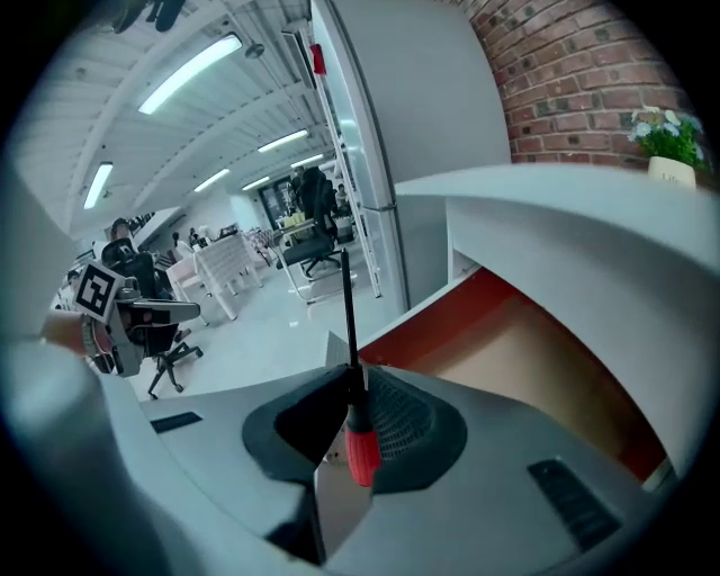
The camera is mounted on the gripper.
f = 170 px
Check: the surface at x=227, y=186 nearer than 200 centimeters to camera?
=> No
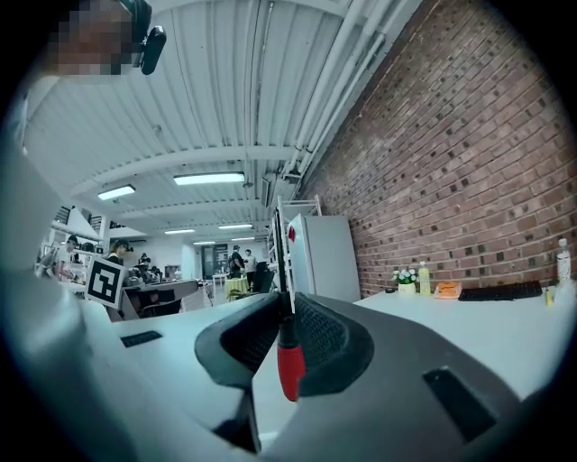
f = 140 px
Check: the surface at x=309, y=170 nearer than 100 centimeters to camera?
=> No
